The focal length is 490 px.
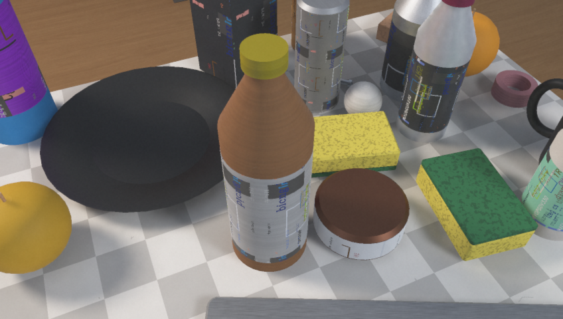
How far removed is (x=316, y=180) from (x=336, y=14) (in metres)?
0.165

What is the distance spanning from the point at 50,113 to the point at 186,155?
16.4 centimetres

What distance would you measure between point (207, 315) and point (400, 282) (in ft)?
0.545

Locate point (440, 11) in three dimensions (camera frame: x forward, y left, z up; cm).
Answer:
(44.5, -14.4, 13.4)

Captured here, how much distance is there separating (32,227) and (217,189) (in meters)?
0.170

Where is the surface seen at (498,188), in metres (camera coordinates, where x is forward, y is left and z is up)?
(0.452, -0.201, -0.027)

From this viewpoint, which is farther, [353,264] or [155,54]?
[155,54]

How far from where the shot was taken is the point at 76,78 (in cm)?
182.4

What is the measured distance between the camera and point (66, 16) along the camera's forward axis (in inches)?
83.35

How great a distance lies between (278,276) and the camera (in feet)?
1.399

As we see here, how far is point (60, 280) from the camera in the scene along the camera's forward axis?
0.424m

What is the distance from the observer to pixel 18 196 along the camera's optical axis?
15.58 inches

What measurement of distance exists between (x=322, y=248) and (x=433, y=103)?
0.617ft

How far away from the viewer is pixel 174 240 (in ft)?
1.482

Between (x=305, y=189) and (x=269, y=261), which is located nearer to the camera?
(x=305, y=189)

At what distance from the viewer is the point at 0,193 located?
1.259ft

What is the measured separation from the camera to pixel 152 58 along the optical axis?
6.266ft

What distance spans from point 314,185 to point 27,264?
265 millimetres

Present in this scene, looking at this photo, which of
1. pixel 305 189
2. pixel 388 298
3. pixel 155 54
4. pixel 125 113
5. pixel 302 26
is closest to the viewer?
pixel 305 189

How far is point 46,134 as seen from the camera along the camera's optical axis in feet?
1.697

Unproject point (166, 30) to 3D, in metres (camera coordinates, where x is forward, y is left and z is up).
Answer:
(2.045, 0.478, 0.539)

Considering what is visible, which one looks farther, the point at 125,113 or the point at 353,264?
the point at 125,113

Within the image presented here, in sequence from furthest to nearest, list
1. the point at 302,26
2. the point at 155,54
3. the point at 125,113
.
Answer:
the point at 155,54, the point at 125,113, the point at 302,26
